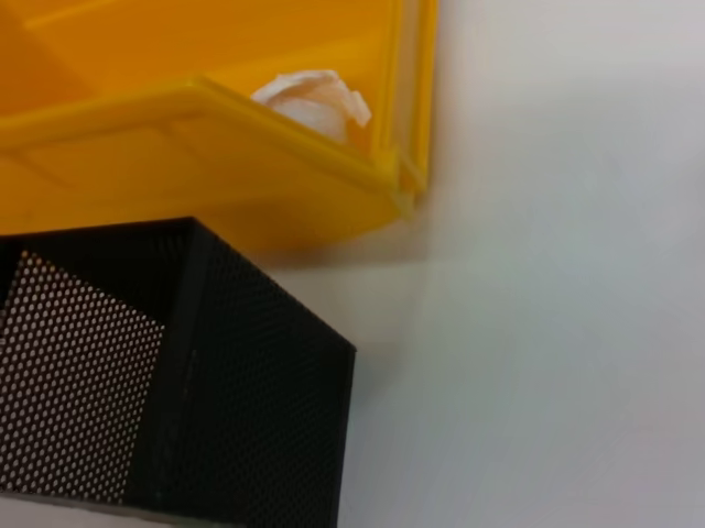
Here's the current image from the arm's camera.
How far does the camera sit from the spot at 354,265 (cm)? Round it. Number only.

28

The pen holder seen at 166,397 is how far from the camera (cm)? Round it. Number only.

16

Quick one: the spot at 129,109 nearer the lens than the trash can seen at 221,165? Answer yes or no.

yes

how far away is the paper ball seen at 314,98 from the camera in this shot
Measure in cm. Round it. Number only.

28

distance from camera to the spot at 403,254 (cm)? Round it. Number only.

28

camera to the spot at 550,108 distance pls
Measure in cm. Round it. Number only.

28

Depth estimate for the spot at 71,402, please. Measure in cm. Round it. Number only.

21

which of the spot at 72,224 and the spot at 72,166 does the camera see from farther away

spot at 72,224

